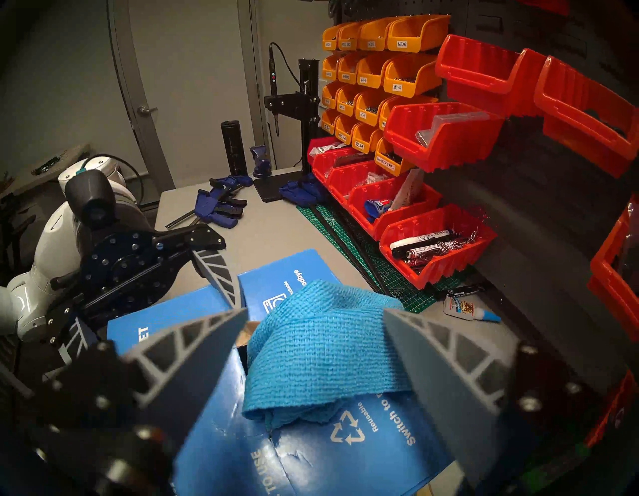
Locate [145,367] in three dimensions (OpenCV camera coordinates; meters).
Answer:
(-0.044, 0.031, 0.056)

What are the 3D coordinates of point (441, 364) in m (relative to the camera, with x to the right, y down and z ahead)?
(0.043, 0.040, 0.077)

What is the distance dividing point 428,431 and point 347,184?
52.5 centimetres

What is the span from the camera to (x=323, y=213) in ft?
2.25

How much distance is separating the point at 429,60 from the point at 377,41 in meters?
0.11

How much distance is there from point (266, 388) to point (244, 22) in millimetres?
2397

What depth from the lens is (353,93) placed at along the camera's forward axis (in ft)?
2.02

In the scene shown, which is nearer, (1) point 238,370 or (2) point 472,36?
(1) point 238,370

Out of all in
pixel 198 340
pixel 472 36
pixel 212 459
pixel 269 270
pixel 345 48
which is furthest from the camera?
pixel 345 48

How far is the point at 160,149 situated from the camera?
1984mm

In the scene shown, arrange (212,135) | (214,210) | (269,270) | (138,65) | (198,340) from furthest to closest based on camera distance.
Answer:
(212,135)
(138,65)
(214,210)
(269,270)
(198,340)

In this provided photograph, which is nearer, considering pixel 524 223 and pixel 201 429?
pixel 201 429

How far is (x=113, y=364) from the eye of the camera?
0.167 ft

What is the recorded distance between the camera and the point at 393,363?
0.12m

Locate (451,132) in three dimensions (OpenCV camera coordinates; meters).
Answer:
(0.177, -0.148, 0.294)

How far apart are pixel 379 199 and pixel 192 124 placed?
2119 mm

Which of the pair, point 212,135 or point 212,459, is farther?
point 212,135

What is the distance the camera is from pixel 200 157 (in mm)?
2171

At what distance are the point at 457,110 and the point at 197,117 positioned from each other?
7.192ft

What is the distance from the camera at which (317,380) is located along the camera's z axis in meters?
0.10

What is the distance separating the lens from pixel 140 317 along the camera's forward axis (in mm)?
166

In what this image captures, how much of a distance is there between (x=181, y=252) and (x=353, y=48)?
582 mm

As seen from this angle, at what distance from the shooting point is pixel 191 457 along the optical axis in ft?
0.33
